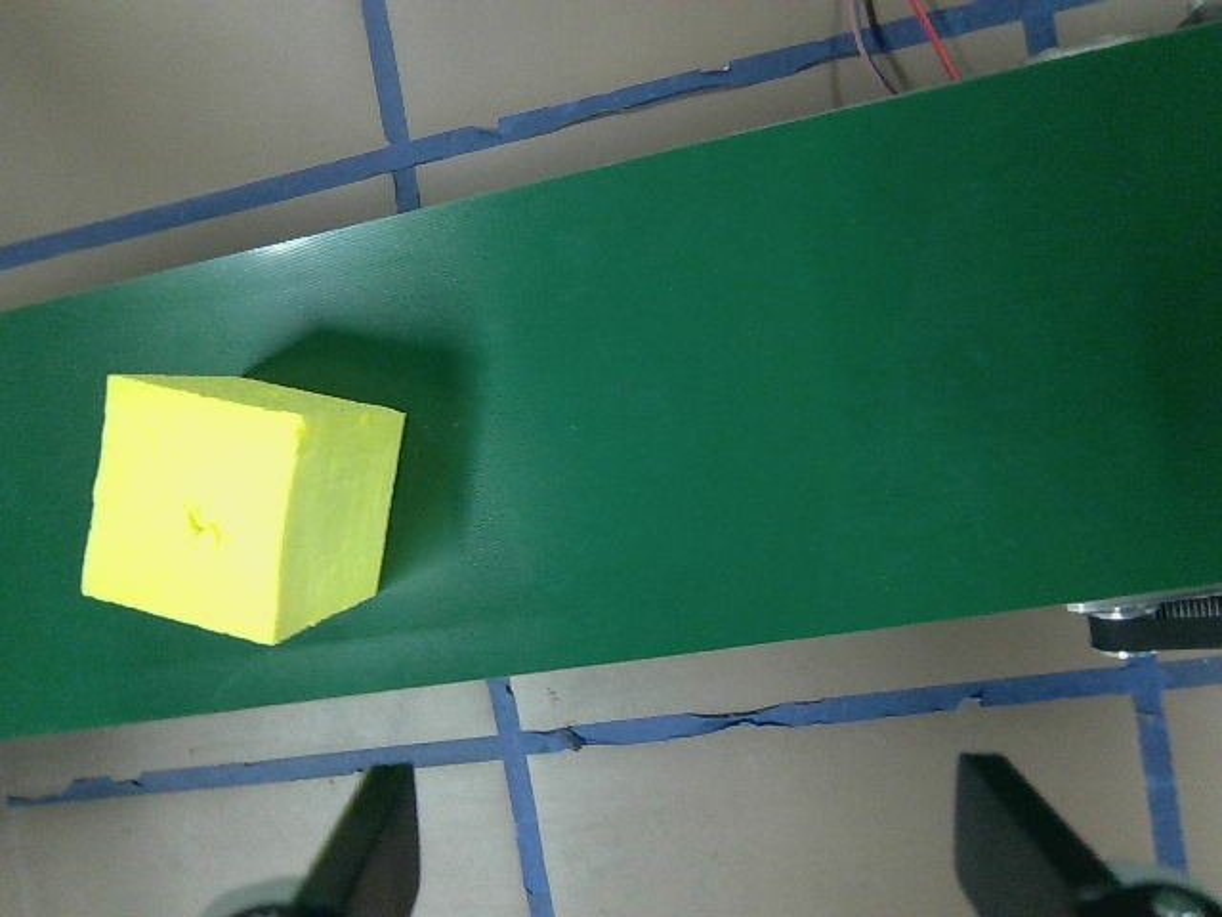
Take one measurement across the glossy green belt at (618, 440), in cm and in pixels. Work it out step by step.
Physical span ~ 14.8 cm
Edge pixels: (582, 175), (648, 656)
Span in pixels = sqrt((648 - 582)**2 + (656 - 175)**2) = 486 px
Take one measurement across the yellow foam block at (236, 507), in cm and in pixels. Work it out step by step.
Physical span ~ 8.1 cm
Edge pixels: (96, 485), (384, 532)
Span in pixels = sqrt((384 - 96)**2 + (532 - 485)**2) = 292 px
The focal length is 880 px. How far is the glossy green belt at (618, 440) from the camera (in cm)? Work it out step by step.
Depth = focal length * physical span / span in pixels = 880 * 14.8 / 486 = 26.8 cm
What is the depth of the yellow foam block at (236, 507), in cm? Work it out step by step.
Depth = focal length * physical span / span in pixels = 880 * 8.1 / 292 = 24.4 cm
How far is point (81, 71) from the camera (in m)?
0.37
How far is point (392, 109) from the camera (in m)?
0.35
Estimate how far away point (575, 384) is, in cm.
27.3
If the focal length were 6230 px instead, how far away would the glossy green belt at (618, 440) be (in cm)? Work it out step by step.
Depth = focal length * physical span / span in pixels = 6230 * 14.8 / 486 = 189.7 cm
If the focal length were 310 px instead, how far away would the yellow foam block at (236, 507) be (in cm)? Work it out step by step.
Depth = focal length * physical span / span in pixels = 310 * 8.1 / 292 = 8.6 cm
